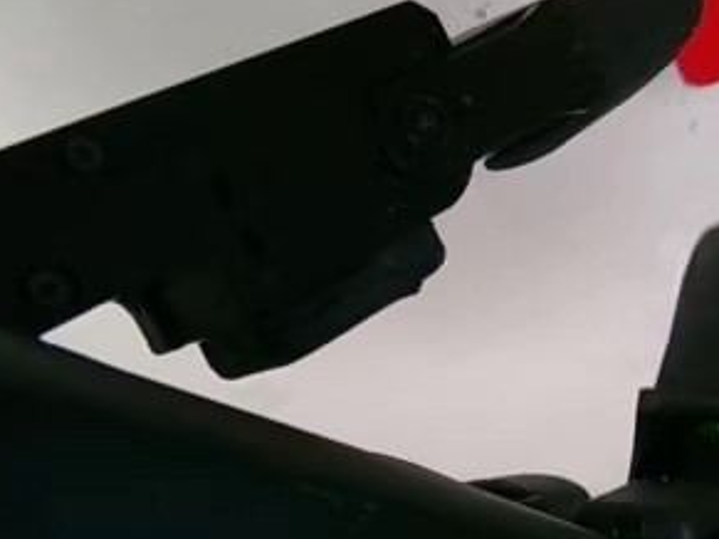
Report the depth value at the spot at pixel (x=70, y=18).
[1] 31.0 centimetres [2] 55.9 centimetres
1
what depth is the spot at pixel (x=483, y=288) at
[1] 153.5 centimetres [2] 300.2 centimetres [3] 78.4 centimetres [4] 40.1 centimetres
4
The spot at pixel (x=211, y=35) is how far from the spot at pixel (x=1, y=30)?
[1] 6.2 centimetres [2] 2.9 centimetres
1
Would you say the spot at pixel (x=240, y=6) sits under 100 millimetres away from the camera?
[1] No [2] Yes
1
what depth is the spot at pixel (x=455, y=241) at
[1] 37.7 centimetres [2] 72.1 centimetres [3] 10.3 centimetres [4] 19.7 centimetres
1
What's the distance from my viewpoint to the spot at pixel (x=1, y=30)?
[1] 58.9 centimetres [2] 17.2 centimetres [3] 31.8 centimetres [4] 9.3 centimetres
3
